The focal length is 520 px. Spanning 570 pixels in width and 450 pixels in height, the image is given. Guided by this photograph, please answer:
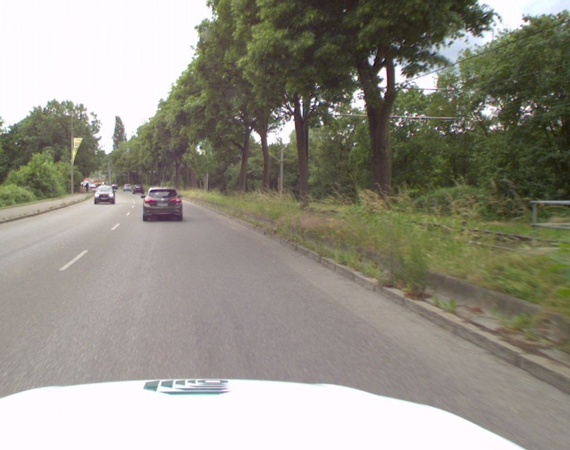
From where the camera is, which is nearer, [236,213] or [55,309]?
[55,309]

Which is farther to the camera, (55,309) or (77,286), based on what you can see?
(77,286)

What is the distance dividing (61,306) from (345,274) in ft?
16.1

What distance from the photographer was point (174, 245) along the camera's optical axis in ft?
42.7

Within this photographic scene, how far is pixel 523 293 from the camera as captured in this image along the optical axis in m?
5.91

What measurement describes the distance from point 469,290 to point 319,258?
15.1 ft

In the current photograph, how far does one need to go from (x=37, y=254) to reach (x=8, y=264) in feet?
4.65

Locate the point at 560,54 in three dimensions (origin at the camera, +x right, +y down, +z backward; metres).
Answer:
(13.79, -8.84, -29.83)

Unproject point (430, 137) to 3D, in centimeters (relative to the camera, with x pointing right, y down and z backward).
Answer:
(1090, -697, -4380)

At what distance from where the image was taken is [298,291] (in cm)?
787

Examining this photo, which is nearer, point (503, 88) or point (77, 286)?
point (77, 286)

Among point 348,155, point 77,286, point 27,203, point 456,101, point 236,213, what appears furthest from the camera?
point 348,155

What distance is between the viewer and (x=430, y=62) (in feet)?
36.0

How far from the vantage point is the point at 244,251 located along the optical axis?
1225 centimetres

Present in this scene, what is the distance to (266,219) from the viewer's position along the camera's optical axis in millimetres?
18810

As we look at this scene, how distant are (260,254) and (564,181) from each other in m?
22.5

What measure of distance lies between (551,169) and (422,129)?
11692 mm

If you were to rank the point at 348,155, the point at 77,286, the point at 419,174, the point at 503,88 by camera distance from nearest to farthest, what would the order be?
the point at 77,286, the point at 503,88, the point at 419,174, the point at 348,155

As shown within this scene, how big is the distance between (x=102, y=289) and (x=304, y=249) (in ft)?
18.6

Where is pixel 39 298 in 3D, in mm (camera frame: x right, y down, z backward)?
(-3372, 1023, -6696)

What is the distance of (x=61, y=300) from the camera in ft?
21.6

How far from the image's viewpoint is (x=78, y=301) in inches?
262

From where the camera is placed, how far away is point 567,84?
92.3 ft
